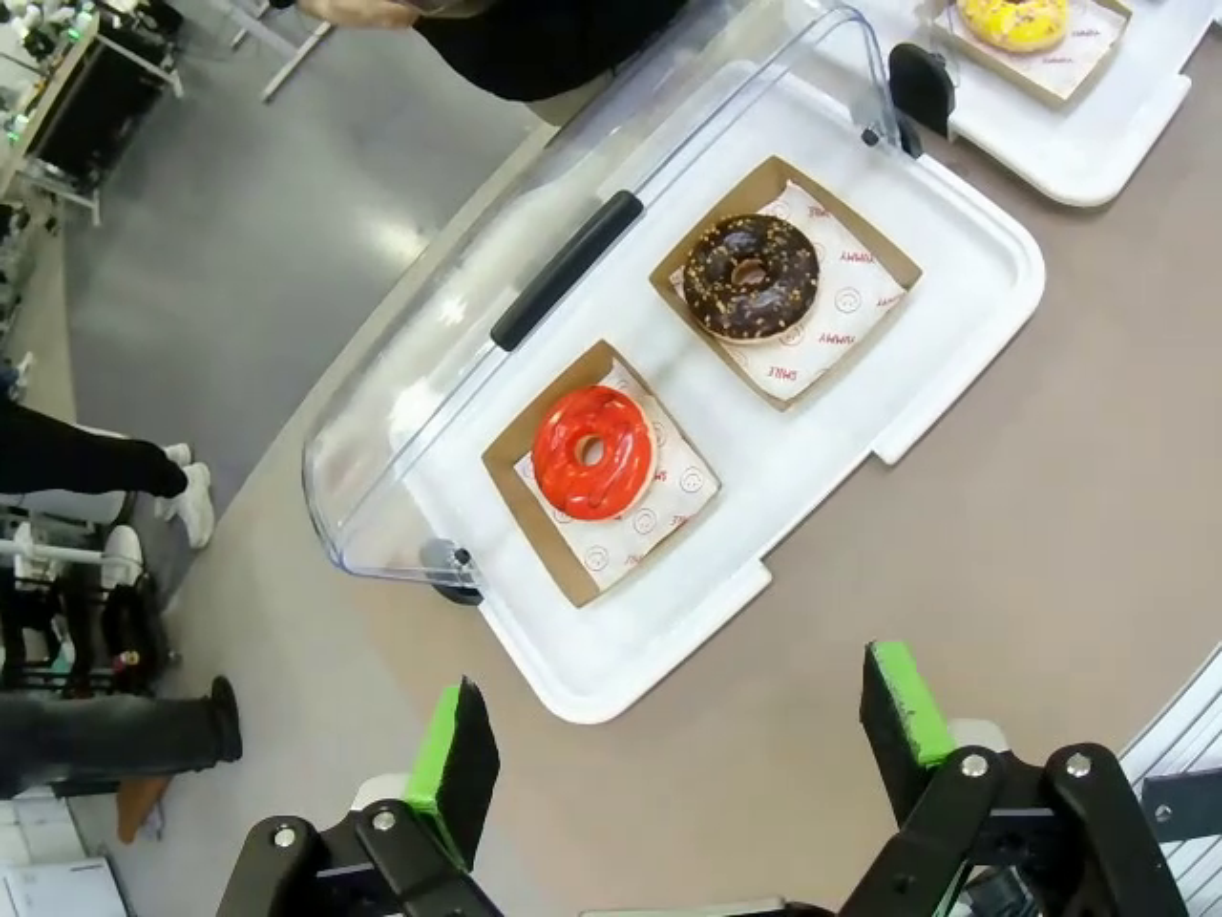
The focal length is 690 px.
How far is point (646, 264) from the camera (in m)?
0.50
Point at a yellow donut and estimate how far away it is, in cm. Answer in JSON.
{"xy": [1024, 27], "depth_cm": 37.5}
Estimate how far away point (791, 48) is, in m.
0.30
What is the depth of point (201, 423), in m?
2.30
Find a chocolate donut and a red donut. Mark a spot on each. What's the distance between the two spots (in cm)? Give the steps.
Chocolate donut: pixel (753, 268), depth ≈ 45.0 cm
Red donut: pixel (587, 486), depth ≈ 46.8 cm
Gap across the image ≈ 18.6 cm
Depth gap = 46.8 − 45.0 = 1.8 cm
Total distance = √(gap across the image² + depth gap²) = √(18.6² + 1.8²) = 18.7 cm
